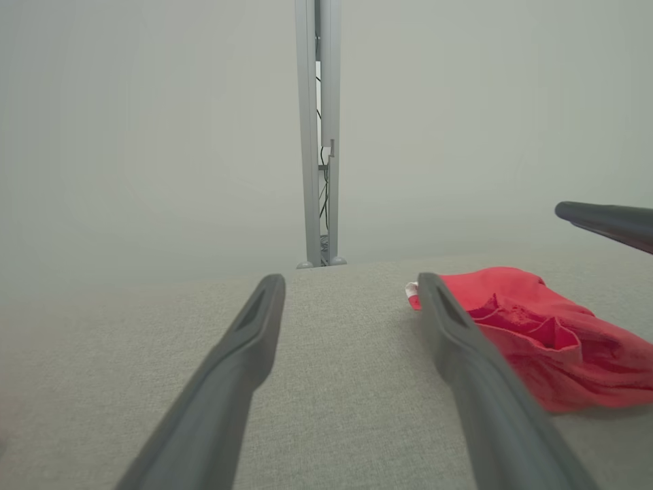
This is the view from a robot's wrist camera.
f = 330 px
1. Depth to the spot at (x=369, y=233), please.
Roughly 77 cm from the viewpoint.
2. How far back from the lens is the spot at (x=498, y=27)?
Roughly 61 cm.
3. The spot at (x=67, y=92) is less than 20 cm from camera, true?
no
4. What's the camera depth reading for the spot at (x=647, y=366)?
Its depth is about 20 cm.
5. Next: the spot at (x=607, y=53) or the spot at (x=311, y=433), which is closer to the camera?
The closer one is the spot at (x=311, y=433).
